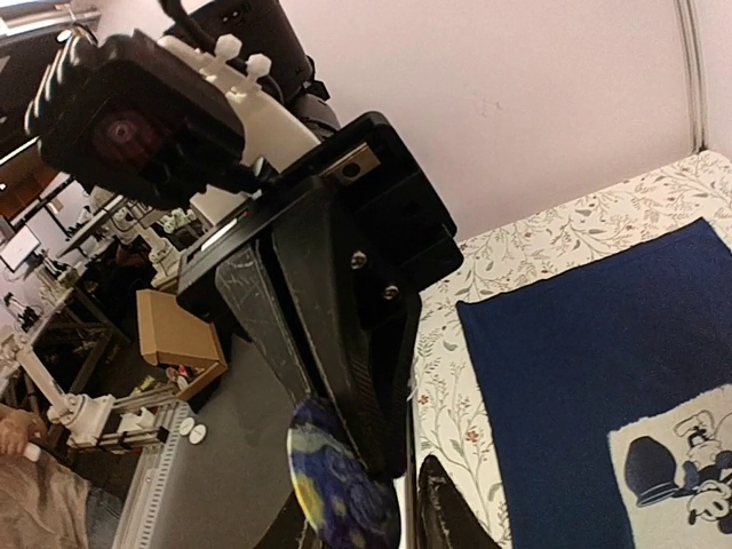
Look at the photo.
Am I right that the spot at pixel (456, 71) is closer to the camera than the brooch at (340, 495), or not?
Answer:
No.
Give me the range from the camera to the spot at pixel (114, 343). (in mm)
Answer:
3070 millimetres.
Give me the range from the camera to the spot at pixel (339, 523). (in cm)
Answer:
6.4 centimetres.
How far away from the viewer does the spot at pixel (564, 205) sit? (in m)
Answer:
0.654 metres.
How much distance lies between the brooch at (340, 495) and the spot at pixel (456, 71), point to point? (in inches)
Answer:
25.9 inches.
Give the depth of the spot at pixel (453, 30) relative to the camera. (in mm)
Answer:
537 millimetres.
